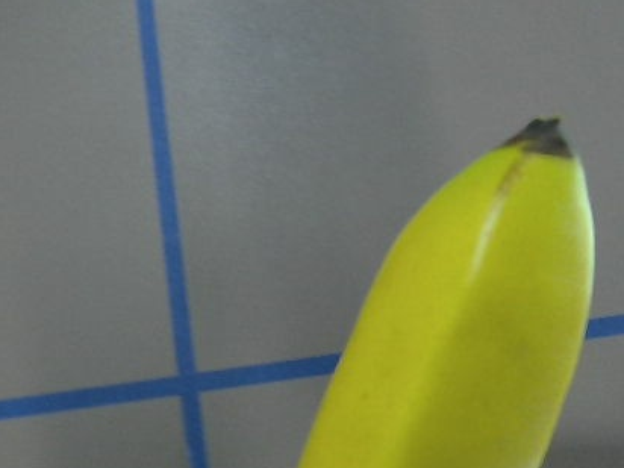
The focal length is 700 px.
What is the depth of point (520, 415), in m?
0.098
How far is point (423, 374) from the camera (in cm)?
9.6
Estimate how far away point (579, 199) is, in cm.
10.6
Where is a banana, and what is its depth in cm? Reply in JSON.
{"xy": [446, 394], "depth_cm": 9.4}
